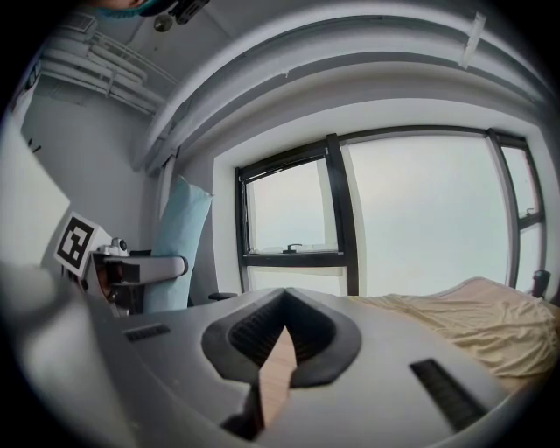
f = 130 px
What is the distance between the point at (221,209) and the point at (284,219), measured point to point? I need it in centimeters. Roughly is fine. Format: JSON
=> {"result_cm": 54}
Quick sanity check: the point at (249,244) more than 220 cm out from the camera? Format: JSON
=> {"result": false}
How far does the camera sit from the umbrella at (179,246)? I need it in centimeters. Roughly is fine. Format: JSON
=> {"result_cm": 14}
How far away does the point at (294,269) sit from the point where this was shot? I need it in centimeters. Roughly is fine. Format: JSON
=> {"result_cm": 103}
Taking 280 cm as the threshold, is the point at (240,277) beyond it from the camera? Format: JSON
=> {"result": false}
